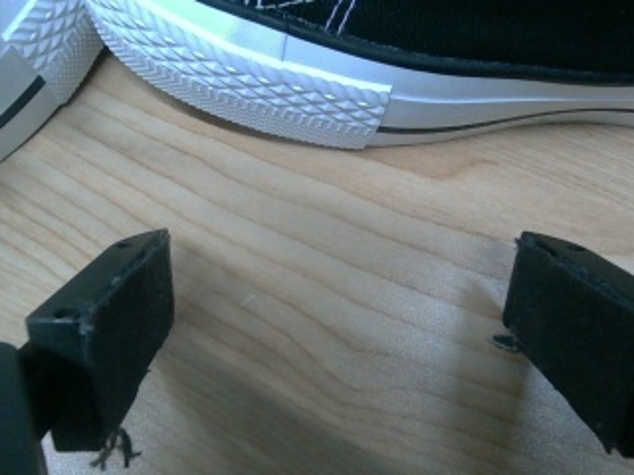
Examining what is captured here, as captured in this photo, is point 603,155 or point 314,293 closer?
point 314,293

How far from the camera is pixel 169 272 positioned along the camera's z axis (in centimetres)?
8.7

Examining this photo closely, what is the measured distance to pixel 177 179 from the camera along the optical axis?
12.0 cm

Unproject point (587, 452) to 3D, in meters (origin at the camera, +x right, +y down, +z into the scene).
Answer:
(0.057, 0.045, 0.092)

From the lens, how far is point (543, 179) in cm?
12.4

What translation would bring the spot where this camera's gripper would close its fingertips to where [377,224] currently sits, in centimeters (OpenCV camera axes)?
(1.3, -1.0, 0.3)

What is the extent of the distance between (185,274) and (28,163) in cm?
6.1

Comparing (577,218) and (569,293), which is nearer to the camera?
(569,293)

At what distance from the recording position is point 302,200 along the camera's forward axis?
11.8cm

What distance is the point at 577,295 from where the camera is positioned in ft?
0.237

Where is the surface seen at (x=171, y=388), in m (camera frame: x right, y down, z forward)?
(-0.033, 0.034, 0.095)

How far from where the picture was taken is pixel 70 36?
11.9 centimetres

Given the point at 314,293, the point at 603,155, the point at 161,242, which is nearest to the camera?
the point at 161,242

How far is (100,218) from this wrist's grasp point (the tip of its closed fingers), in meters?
0.063

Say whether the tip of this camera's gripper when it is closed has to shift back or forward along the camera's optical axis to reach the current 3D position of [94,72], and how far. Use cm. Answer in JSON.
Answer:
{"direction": "forward", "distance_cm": 2.6}

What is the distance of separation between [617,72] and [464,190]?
0.139ft

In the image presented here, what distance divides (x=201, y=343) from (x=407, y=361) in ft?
0.157

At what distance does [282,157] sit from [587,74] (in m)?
0.077

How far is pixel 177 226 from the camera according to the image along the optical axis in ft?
0.371

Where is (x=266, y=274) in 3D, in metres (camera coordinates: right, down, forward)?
(-0.013, 0.009, 0.108)

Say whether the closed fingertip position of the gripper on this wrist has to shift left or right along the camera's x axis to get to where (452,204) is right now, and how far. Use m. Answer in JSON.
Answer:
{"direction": "right", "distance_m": 0.033}

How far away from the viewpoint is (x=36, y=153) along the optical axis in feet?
0.403

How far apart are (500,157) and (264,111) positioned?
0.069m

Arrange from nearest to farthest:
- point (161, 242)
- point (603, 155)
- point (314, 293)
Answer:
point (161, 242) < point (314, 293) < point (603, 155)

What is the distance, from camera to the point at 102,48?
0.142 meters

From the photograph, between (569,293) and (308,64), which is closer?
(569,293)

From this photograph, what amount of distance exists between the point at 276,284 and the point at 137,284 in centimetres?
4.0
